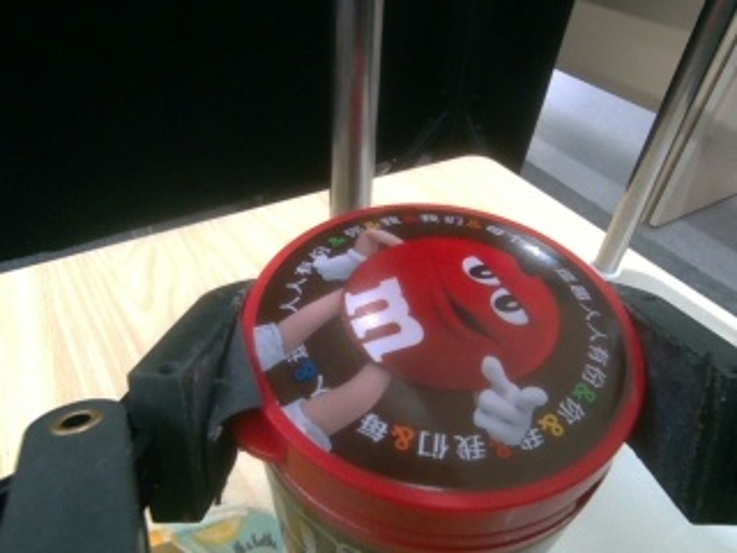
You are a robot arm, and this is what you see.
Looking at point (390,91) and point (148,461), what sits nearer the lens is point (148,461).
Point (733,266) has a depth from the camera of 141.4 centimeters.
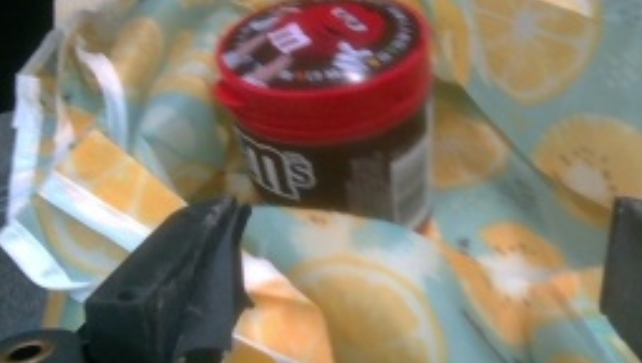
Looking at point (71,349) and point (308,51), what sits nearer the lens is point (71,349).
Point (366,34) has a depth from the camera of 15.7 centimeters.
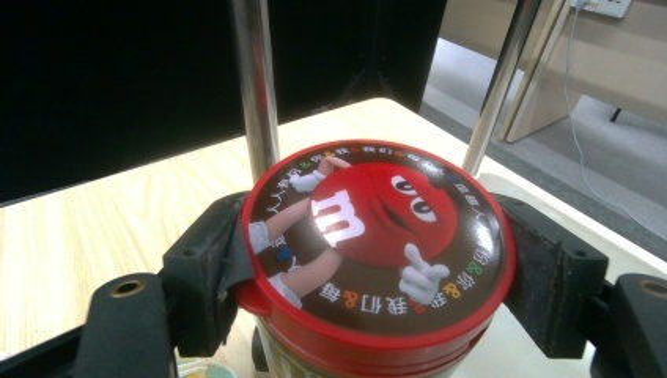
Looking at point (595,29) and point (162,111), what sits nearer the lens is point (162,111).
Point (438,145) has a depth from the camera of 40.9 centimeters.
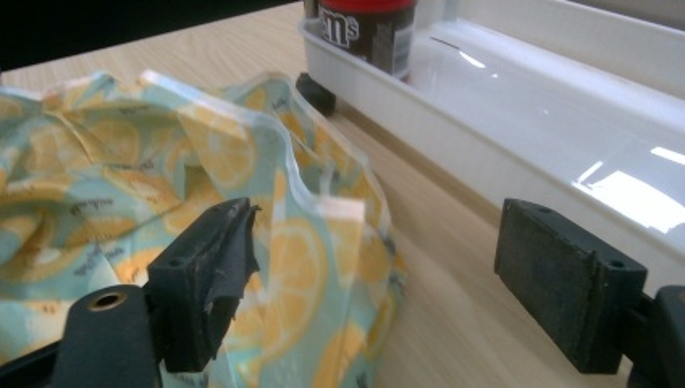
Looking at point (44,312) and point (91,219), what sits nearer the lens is point (44,312).
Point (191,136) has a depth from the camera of 18.1 centimeters.
